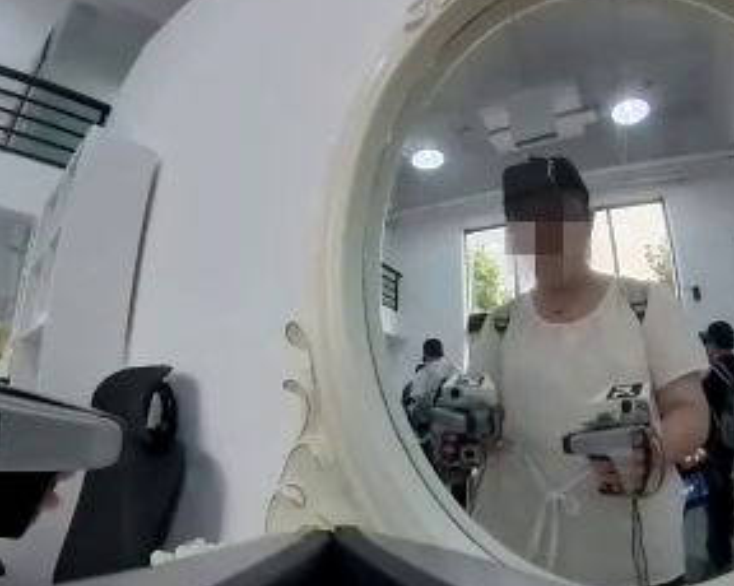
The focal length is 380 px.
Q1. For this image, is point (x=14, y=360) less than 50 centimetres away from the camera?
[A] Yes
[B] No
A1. B

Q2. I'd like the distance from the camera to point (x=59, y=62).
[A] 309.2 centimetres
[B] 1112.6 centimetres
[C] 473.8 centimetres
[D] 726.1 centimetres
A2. A

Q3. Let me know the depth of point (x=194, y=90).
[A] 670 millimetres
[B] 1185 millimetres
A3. B

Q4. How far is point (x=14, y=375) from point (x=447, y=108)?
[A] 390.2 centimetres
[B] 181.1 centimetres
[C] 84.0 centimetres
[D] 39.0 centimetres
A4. B

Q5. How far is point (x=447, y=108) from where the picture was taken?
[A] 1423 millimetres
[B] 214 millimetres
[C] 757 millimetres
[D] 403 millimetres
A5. D

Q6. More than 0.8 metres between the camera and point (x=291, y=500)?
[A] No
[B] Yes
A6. A

